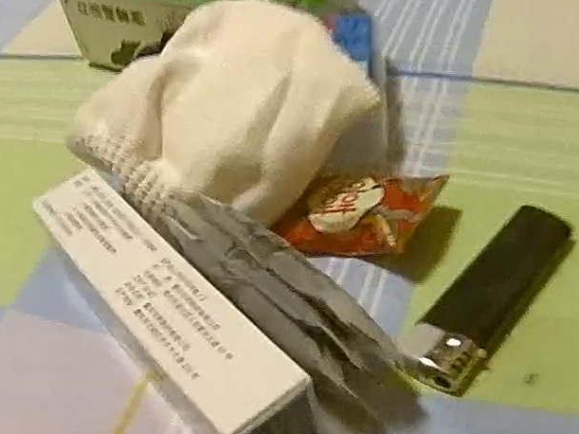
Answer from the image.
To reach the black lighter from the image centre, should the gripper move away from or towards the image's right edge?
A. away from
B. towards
B.
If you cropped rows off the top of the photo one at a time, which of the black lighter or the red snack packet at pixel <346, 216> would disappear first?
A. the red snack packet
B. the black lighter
A.
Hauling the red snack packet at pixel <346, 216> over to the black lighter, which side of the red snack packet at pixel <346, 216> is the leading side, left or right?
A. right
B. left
A.
